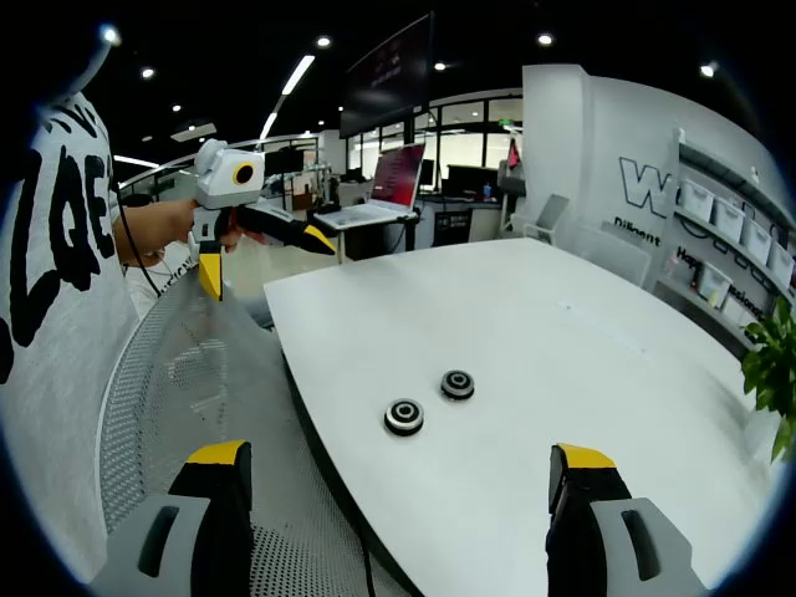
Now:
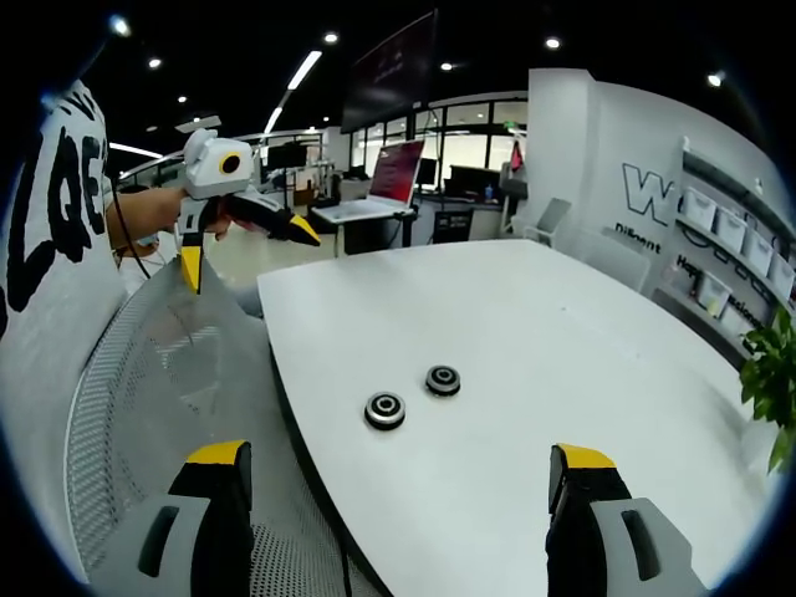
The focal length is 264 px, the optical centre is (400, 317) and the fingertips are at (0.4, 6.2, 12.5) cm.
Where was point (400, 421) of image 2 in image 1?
[419, 427]
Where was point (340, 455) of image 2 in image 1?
[362, 463]
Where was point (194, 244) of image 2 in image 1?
[212, 251]
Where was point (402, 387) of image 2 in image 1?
[419, 393]
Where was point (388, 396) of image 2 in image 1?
[407, 402]
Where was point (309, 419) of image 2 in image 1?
[329, 428]
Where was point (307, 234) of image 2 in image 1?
[323, 244]
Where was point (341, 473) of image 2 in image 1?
[364, 481]
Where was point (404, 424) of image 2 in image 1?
[423, 429]
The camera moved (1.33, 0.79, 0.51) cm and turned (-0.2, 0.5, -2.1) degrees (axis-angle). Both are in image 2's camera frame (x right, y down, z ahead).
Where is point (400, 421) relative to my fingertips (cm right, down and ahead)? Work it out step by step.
In image 1: (419, 427)
Lens distortion: too large to triangulate
Estimated depth ≈ 26.2 cm
Right of the camera ≈ 0.0 cm
Down from the camera ≈ 10.9 cm
From the fingertips = (right, down, depth) - fingertips = (0.0, 10.9, 26.2) - (0.4, 6.2, 12.5) = (-0.4, 4.7, 13.7) cm
Between the fingers? no
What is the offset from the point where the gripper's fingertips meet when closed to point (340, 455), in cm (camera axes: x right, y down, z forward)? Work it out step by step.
In image 1: (362, 463)
Lens distortion: too large to triangulate
Estimated depth ≈ 23.2 cm
Right of the camera ≈ -6.0 cm
Down from the camera ≈ 13.7 cm
From the fingertips = (right, down, depth) - fingertips = (-6.0, 13.7, 23.2) - (0.4, 6.2, 12.5) = (-6.4, 7.5, 10.7) cm
Between the fingers? no
